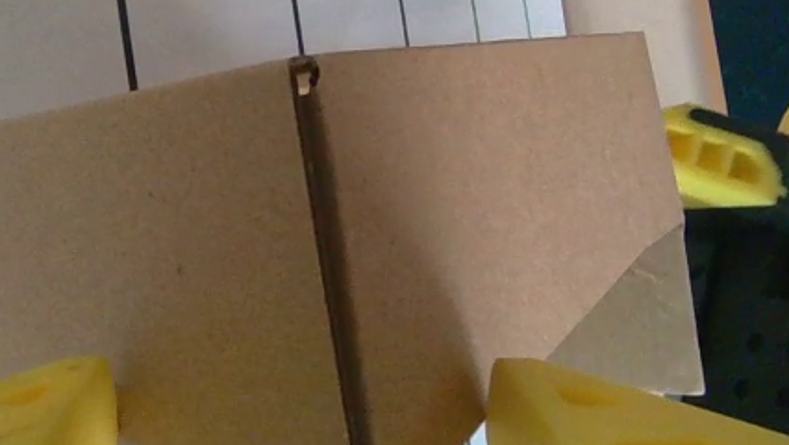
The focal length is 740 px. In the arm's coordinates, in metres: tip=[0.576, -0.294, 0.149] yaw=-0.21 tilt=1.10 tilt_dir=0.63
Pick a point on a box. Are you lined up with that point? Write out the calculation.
Box: pixel (300, 251)
Going straight down, the gripper lands at: (298, 391)
Gap right in the picture ≈ -0.015 m
Gap up in the picture ≈ 0.016 m
Picture right, in the arm's axes = (cos(yaw), sin(yaw)) = (cos(-0.21), sin(-0.21)) = (0.978, -0.208)
Picture up, in the arm's axes = (-sin(yaw), cos(yaw)) = (0.208, 0.978)
Move = gap right × picture right + gap up × picture up = -0.015 × (0.978, -0.208) + 0.016 × (0.208, 0.978) = (-0.011, 0.019) m
Goal = tip + move = (0.576, -0.294) + (-0.011, 0.019) = (0.565, -0.275) m
Distance to move = √((-0.011)² + 0.019²) = 0.022 m
Lined up (within 0.02 m)? 0.022 ≥ 0.02, so no
